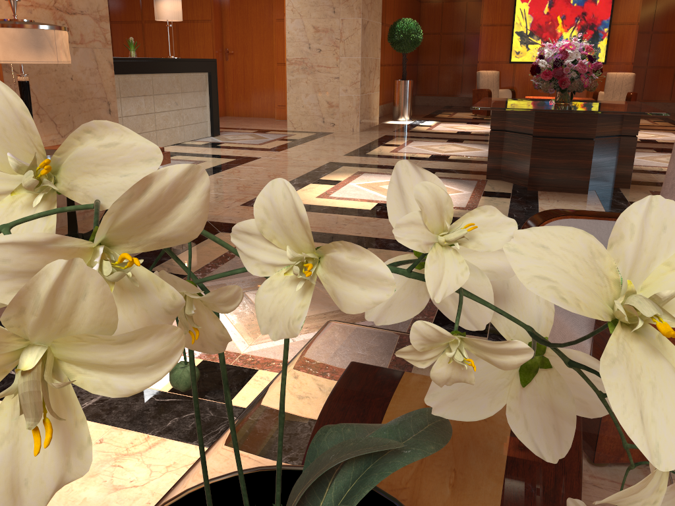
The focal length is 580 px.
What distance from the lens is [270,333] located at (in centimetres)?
34

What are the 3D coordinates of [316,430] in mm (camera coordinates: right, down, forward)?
(-37, 356, 1034)

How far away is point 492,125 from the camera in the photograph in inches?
225

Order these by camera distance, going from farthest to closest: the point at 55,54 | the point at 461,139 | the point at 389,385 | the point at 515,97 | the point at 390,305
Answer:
1. the point at 515,97
2. the point at 461,139
3. the point at 55,54
4. the point at 389,385
5. the point at 390,305

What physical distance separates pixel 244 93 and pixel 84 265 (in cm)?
1224

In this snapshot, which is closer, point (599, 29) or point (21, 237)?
point (21, 237)

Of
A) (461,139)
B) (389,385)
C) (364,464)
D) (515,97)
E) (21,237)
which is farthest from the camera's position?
(515,97)

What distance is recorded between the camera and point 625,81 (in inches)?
472

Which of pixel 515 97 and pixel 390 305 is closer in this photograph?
pixel 390 305

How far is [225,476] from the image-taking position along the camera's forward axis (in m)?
0.69

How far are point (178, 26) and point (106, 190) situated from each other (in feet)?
40.7

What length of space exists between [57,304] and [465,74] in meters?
16.3

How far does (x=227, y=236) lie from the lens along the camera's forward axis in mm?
3877

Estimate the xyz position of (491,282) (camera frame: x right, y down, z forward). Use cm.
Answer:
(15, 5, 56)

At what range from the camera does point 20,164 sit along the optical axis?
1.18 ft

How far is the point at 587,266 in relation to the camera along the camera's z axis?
31 centimetres

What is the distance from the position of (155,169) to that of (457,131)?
998 centimetres

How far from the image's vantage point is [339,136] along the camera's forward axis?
9.19m

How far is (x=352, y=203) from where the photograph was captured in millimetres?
4795

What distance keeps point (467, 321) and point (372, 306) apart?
21 cm

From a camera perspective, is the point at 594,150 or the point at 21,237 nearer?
the point at 21,237

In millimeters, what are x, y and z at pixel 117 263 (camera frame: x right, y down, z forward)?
(-102, 16, 270)

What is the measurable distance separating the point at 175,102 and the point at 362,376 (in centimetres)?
743
